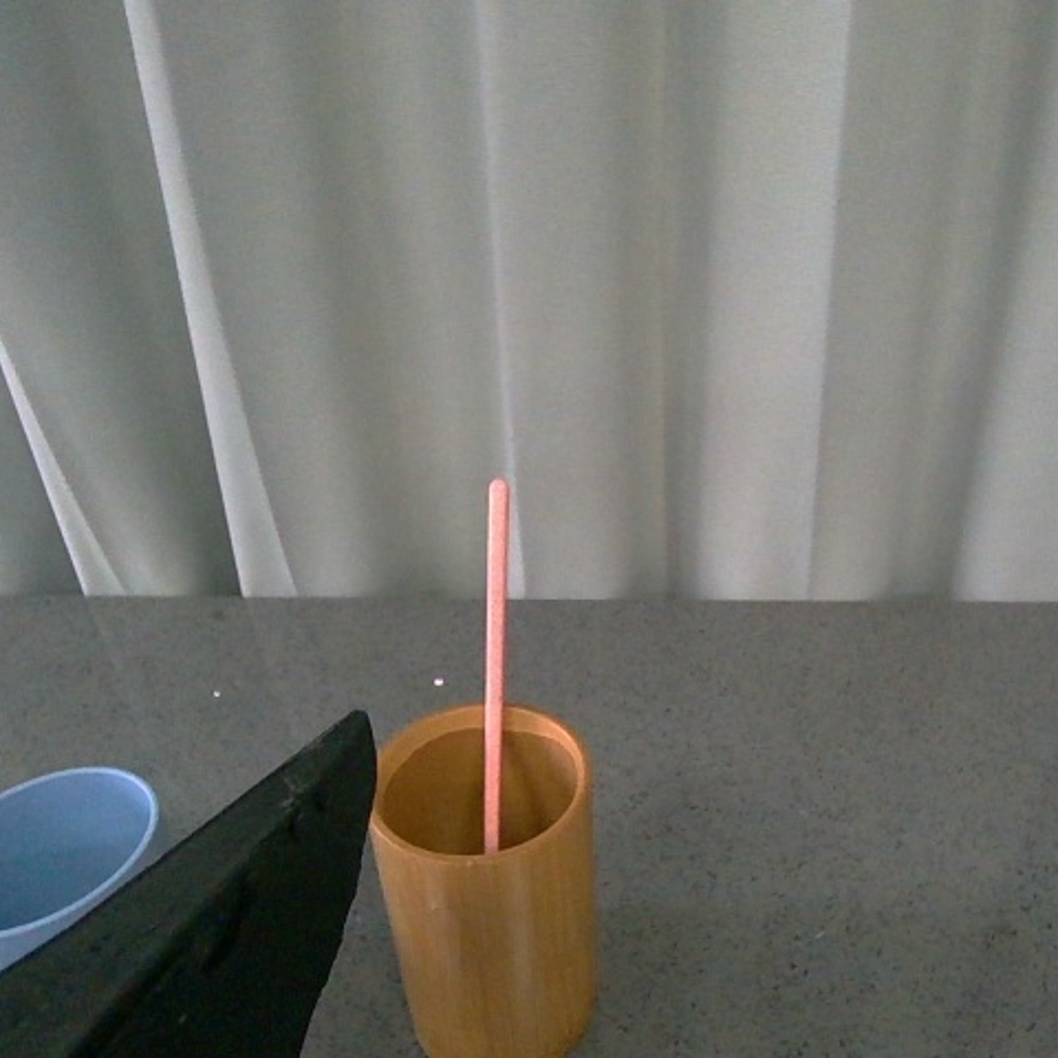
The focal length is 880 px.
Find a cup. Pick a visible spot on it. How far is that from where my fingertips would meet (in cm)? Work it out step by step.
Where the fingertips would meet: at (714, 736), depth: about 10.0 cm
Cup: at (492, 931), depth: about 30.4 cm
Ahead = object depth - fingertip depth = 30.4 - 10.0 = 20.4 cm
Right of the fingertips: about -6.1 cm
Down from the fingertips: about 11.4 cm
Straight-line distance = sqrt(ahead^2 + right^2 + down^2) = sqrt(20.4^2 + (-6.1)^2 + 11.4^2) = 24.2 cm
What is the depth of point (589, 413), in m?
0.586
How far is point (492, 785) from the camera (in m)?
0.348
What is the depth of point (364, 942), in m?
0.405
